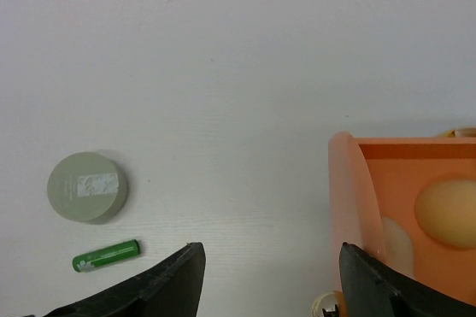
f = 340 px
**Question:** Turn this photo 90° to the right: does the peach sponge end up below or above the gold knob?
**Answer:** below

**Question:** Is nudging the green compact to the right in the camera frame the way to close the gap between it and the gripper?
**Answer:** yes

**Question:** If this were one lens of a stereo pair, which would show the smaller disparity between left and right images: the green compact or the peach sponge?
**Answer:** the green compact

**Question:** After exchanging the two side halves of this picture, would the left half contain the peach sponge?
**Answer:** yes

**Question:** If a cursor moved straight across the picture from left to right, would it pass the green tube before the gold knob?
**Answer:** yes

**Question:** Would the peach sponge need a longer hook than the green tube to pull it in to the camera?
**Answer:** no

